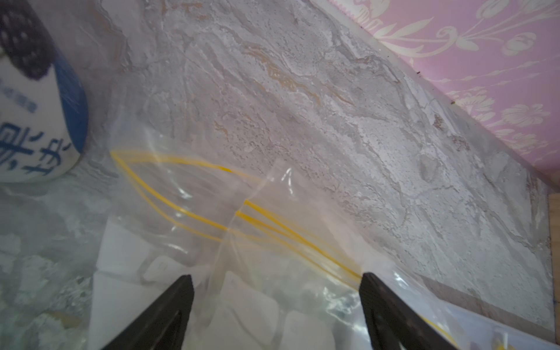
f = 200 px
[request] How big is the sideways gap from the hand to the ziploc bag located at (283, 298), and which way (centimetres)?
[reply] 0.4 cm to the right.
[request] camera view, up or down, to get the fingers pointed at the ziploc bag located at (283, 298)
a: up
b: down
[reply] b
[request] In this picture, how far from the camera is the ziploc bag located at (283, 298)?
a: 6.7 cm
b: 13.6 cm
c: 27.7 cm
d: 3.3 cm
[reply] b
